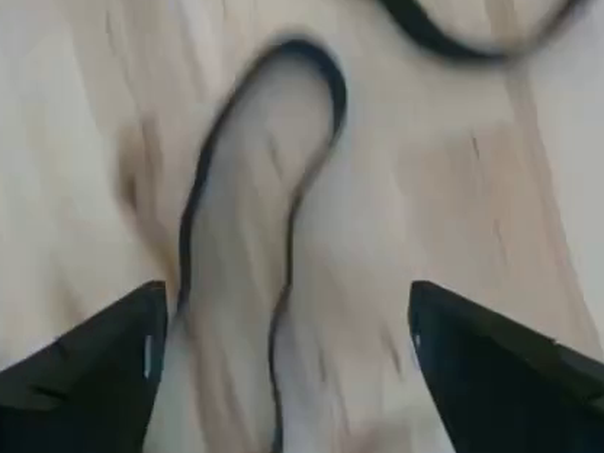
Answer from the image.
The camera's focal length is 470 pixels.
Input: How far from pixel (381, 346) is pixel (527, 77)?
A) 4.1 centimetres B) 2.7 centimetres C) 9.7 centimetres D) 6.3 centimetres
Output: C)
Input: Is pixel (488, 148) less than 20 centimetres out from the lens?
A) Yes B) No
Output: A)
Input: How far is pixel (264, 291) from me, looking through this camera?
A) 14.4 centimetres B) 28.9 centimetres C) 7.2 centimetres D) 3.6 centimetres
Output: A)
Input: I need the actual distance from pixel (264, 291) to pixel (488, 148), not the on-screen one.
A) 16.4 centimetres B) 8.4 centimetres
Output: B)
